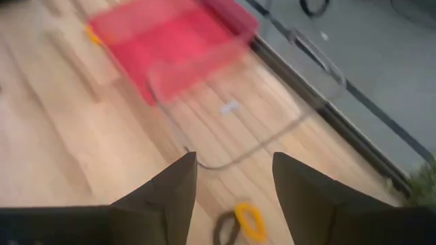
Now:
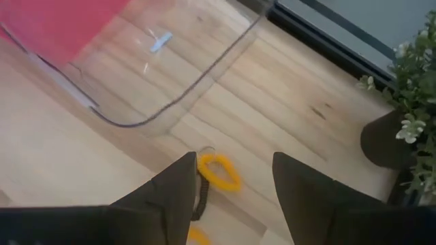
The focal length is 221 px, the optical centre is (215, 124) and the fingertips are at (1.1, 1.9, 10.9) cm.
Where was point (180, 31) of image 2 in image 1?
[246, 104]
